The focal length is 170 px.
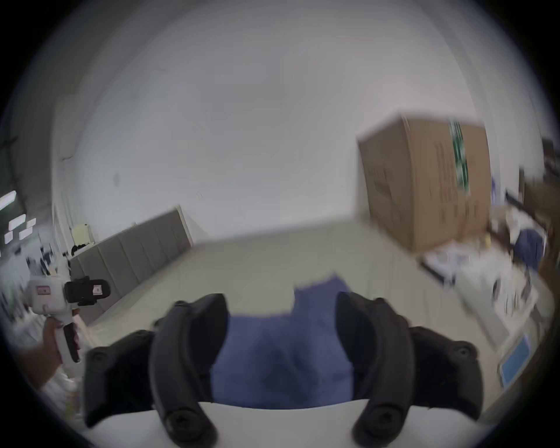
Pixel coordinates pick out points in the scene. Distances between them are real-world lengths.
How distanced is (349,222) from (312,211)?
0.27 m

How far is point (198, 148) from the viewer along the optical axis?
115.8cm

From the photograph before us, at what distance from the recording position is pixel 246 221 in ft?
4.18

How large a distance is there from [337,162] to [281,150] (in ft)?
1.27

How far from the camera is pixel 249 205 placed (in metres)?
1.23

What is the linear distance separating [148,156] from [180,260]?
3.737ft

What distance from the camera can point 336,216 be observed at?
1.13 metres

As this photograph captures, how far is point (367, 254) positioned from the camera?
635mm

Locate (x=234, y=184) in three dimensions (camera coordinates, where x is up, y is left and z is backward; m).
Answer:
(0.301, 0.338, -1.201)

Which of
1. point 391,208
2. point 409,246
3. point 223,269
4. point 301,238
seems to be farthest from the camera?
point 301,238

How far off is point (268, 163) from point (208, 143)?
0.53 metres

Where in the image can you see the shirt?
[279,348]

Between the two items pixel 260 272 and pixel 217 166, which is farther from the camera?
pixel 217 166

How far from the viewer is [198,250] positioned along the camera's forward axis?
125.6 cm

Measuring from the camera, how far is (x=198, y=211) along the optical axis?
133.6 centimetres

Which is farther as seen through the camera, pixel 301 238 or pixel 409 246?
pixel 301 238

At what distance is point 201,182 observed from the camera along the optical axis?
1.25 meters

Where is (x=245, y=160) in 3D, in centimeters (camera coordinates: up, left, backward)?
(46.1, 24.7, -112.7)
